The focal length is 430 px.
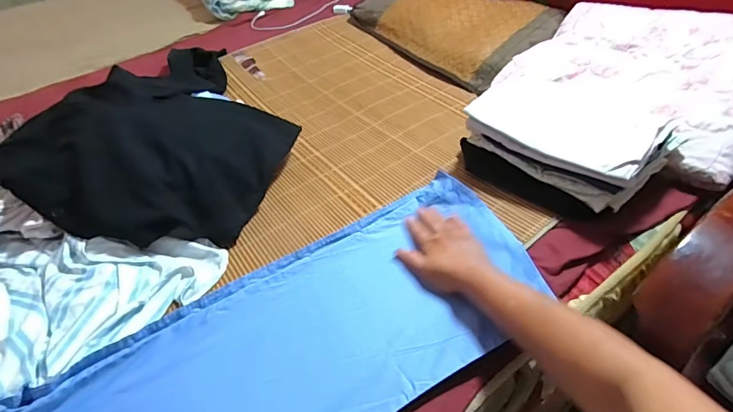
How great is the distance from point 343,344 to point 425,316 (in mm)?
109

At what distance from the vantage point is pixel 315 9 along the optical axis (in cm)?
138.6

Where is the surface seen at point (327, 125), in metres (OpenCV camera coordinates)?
(-0.085, -0.175, 0.916)

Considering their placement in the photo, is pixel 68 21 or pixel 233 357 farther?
pixel 68 21

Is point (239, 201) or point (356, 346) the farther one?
point (239, 201)

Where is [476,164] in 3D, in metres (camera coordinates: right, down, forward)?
(0.194, -0.073, 0.744)

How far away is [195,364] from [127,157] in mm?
316

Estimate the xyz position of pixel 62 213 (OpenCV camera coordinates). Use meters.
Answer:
(-0.438, 0.009, 0.623)

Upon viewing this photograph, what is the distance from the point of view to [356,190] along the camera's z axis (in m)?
0.76

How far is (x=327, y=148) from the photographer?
2.809ft

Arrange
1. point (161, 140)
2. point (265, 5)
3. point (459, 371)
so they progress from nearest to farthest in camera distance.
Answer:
point (459, 371) → point (161, 140) → point (265, 5)

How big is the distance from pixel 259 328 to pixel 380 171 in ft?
1.19

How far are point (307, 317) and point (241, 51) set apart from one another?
35.16 inches

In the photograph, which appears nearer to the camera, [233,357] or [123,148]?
[233,357]

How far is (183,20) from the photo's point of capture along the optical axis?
1438 mm

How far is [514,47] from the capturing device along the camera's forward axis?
95.3 cm

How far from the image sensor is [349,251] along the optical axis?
0.65 metres

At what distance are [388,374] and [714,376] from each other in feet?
1.41

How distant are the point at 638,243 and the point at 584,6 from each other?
0.60 metres

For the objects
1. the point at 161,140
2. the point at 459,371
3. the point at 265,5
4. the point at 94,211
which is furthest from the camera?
the point at 265,5

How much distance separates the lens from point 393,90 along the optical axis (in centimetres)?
100.7

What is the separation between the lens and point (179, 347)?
0.53 m

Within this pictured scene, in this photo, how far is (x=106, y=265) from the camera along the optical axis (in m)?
0.60
